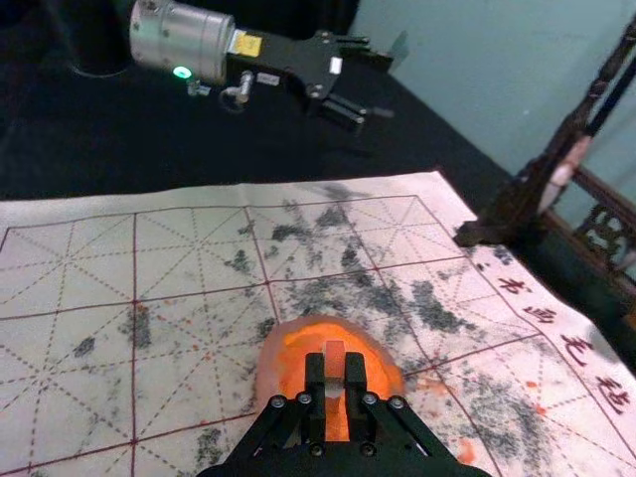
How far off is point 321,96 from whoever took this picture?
0.317 meters

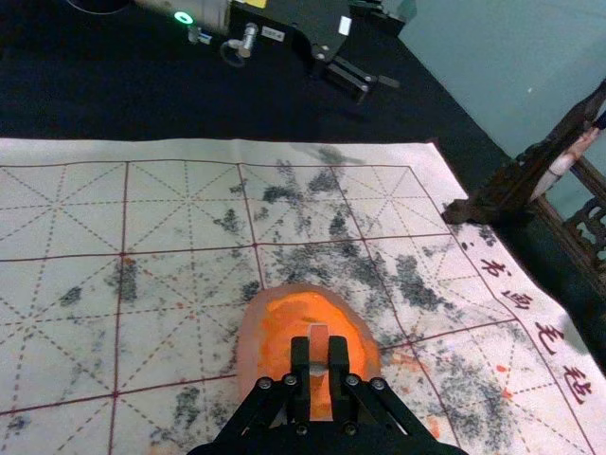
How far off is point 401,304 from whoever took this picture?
0.294 meters

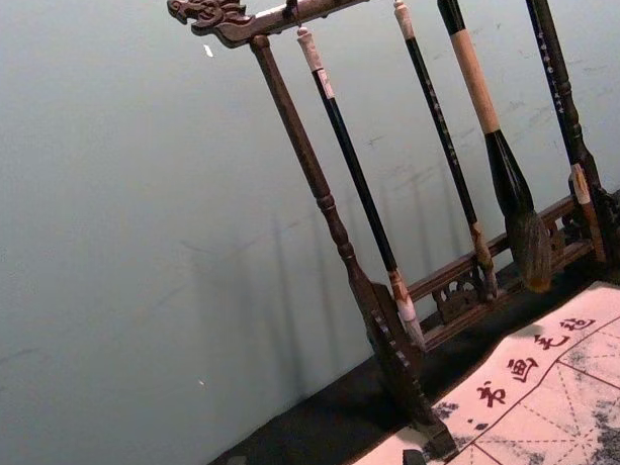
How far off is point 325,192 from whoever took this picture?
0.248 meters

